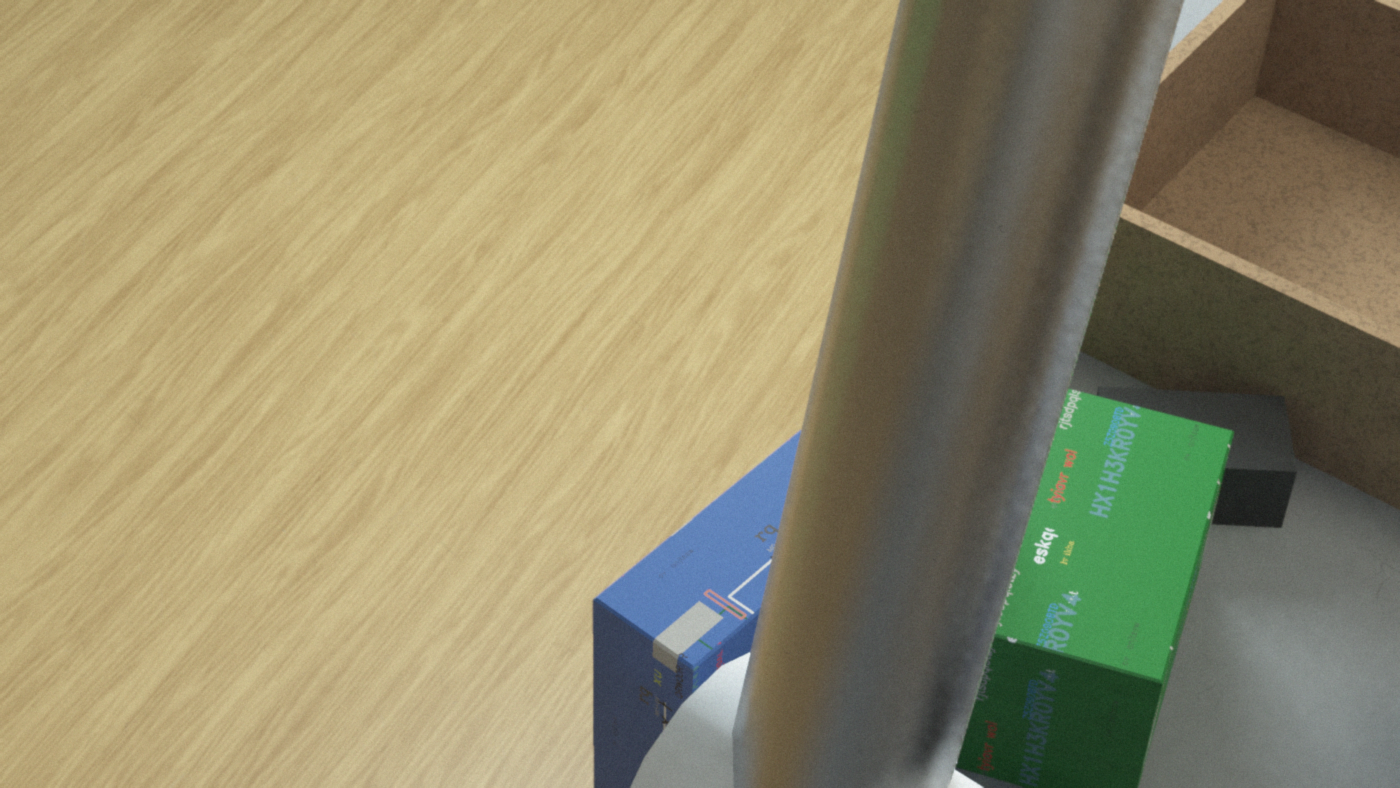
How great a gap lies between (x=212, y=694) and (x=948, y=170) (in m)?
1.339

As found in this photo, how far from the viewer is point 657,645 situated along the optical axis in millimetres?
687

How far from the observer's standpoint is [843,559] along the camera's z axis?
558mm

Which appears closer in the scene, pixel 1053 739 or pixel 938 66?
pixel 938 66

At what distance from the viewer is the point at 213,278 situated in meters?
2.064

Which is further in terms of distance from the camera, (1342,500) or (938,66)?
(1342,500)

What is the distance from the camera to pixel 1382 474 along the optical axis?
0.967 m

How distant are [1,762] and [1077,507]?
1.059 metres

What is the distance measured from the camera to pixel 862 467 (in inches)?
21.45

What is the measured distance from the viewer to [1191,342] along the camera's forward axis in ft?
3.245

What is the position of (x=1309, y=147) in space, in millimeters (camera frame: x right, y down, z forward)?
(270, -109, 1124)

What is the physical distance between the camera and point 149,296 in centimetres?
204.7

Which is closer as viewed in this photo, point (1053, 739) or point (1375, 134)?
point (1053, 739)

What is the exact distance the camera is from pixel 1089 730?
33.09 inches

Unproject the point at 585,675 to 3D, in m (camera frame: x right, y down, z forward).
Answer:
(-0.080, 0.198, 1.780)

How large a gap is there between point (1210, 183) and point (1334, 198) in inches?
2.10

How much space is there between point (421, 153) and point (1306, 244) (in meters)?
1.224
